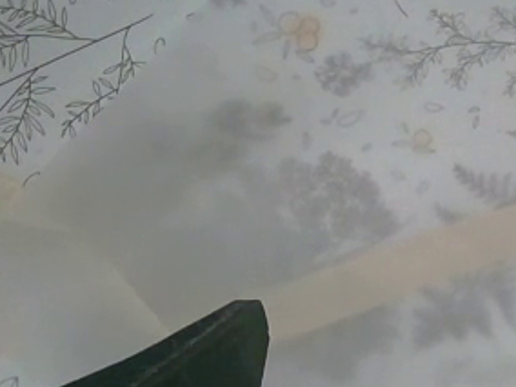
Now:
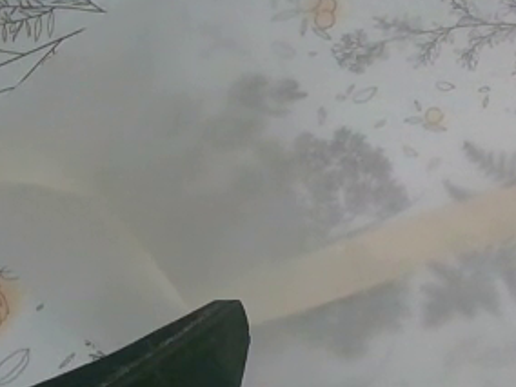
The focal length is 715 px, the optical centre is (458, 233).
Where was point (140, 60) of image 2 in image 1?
[119, 88]
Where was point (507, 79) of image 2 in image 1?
[498, 98]
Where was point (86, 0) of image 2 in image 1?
[61, 28]
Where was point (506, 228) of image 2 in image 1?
[497, 250]
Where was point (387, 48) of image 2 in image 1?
[373, 69]
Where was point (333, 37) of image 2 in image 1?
[316, 59]
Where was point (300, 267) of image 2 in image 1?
[288, 293]
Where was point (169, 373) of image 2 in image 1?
on the gripper
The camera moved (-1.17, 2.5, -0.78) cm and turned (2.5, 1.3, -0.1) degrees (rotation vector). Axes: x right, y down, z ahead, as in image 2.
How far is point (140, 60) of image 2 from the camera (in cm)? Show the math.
Match in image 1: (119, 88)
Lens distortion: small
Without the rotation = (119, 88) rotated by (-2.5, -1.3, 0.1) degrees = (102, 118)
Parallax in y = 118 - 60 = 58 px
Pixels from centre = 118 - 233 = -115 px
Depth = (focal length · move down - pixels from centre · move ahead) / parallax = (715 · 2.5 - (-115) · (-0.78)) / 58 = (1787.5 - 89.7) / 58 = 1697.8 / 58 = 29.3 cm
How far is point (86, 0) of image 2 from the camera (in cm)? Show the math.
Match in image 1: (61, 28)
Lens distortion: too large to triangulate
Depth ≈ 28.0 cm
